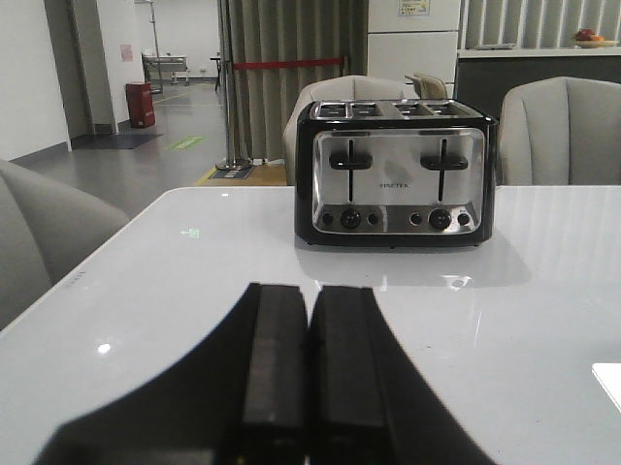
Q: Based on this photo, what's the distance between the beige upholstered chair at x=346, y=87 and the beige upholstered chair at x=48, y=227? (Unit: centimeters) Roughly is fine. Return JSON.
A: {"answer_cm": 106}
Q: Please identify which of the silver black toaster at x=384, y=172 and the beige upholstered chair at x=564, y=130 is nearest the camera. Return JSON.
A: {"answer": "silver black toaster"}
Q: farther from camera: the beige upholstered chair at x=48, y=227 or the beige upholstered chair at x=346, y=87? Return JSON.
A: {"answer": "beige upholstered chair at x=346, y=87"}
